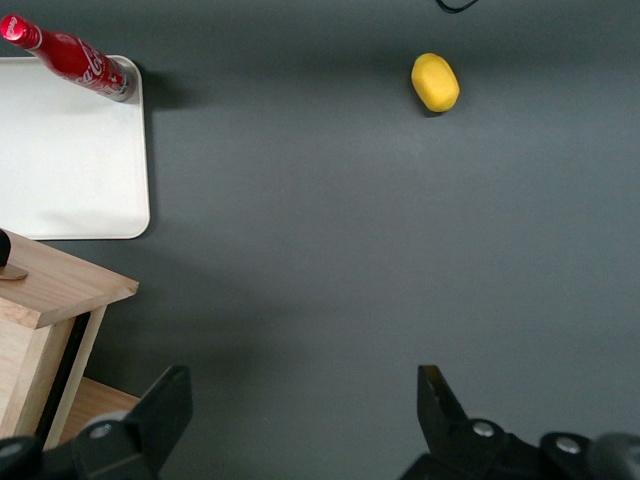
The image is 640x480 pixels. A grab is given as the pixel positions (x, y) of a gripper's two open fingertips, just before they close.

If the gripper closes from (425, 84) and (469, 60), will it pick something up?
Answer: No

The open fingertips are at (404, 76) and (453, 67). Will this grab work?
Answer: Yes

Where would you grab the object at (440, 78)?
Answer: [[410, 104], [460, 74]]

